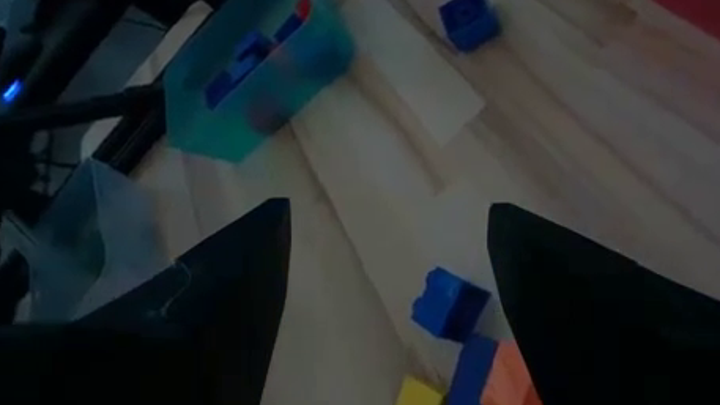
Operator: In a left-to-right mirrored copy of this picture, which half holds the small blue block located at 470,18: left or right?
Robot: Left
Operator: The small blue block located at 470,18 would vanish from the frame earliest under a pan in which direction, right or left?
Robot: Left
